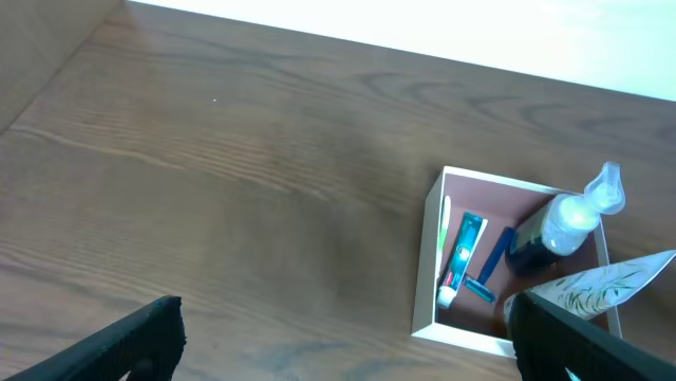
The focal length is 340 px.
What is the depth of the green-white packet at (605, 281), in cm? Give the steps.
Physical span ~ 3.7 cm
Edges: (601, 267), (613, 306)
Span in pixels = sqrt((613 - 601)**2 + (306 - 267)**2) = 41 px
Depth = focal length * physical span / span in pixels = 340 * 3.7 / 41 = 30.7 cm
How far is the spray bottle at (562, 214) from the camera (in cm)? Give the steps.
Physical span ~ 5.3 cm
Edges: (551, 200), (583, 240)
Span in pixels = sqrt((583 - 551)**2 + (240 - 200)**2) = 51 px
Depth = focal length * physical span / span in pixels = 340 * 5.3 / 51 = 35.3 cm
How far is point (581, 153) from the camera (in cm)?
56.2
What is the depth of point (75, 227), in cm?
45.8
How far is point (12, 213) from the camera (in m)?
0.463
